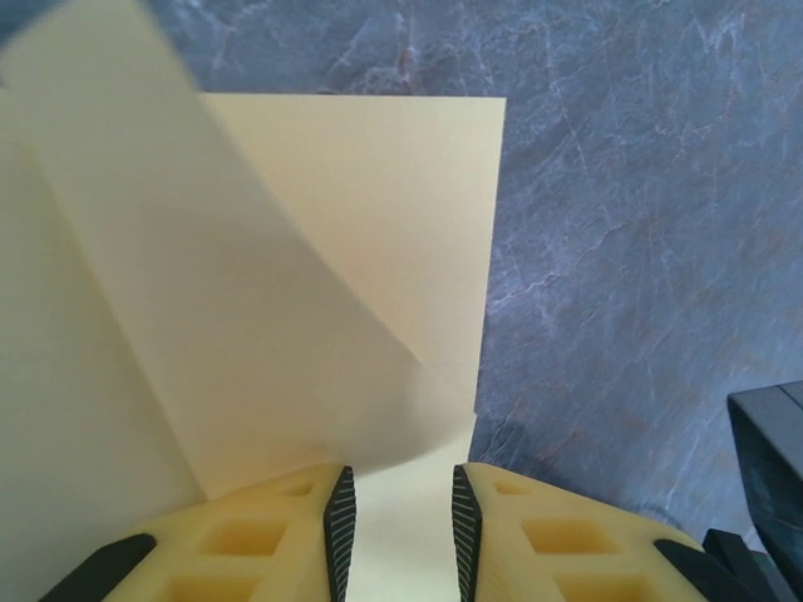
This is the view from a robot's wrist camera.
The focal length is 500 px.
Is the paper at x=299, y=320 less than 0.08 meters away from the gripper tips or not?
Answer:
yep
